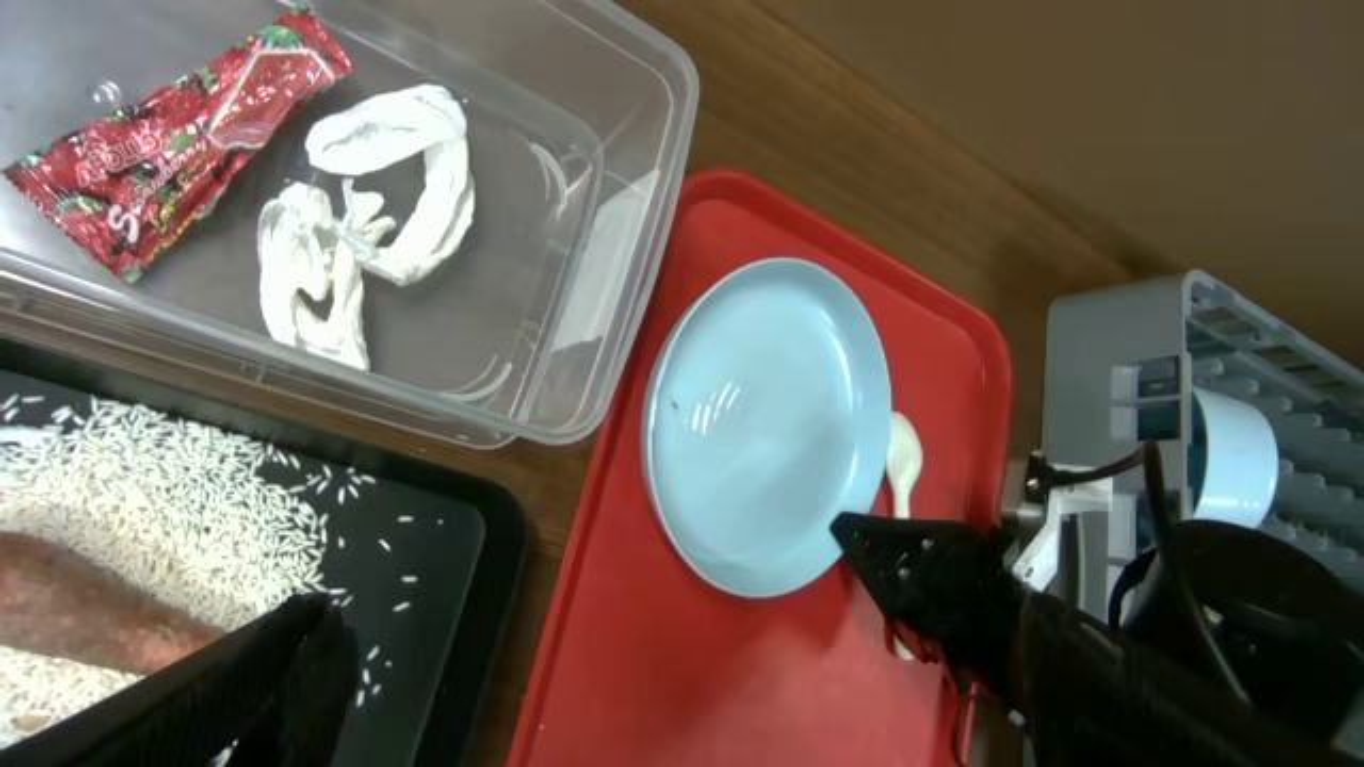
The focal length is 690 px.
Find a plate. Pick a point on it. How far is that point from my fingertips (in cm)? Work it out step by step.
Where the fingertips would meet: at (675, 630), depth ~ 9.5 cm
Plate: at (770, 384), depth ~ 42.0 cm
Ahead = object depth - fingertip depth = 42.0 - 9.5 = 32.5 cm
Right of the fingertips ~ 5.4 cm
Down from the fingertips ~ -3.5 cm
Distance = sqrt(ahead**2 + right**2 + down**2) = sqrt(32.5**2 + 5.4**2 + (-3.5)**2) = 33.1 cm
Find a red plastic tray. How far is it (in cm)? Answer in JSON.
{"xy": [689, 674], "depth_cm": 37.1}
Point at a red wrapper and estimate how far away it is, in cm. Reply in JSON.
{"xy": [135, 173], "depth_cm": 27.5}
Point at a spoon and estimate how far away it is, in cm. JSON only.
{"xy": [906, 448], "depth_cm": 46.0}
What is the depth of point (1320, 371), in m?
0.586
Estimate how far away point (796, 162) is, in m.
0.459
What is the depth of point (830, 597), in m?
0.422
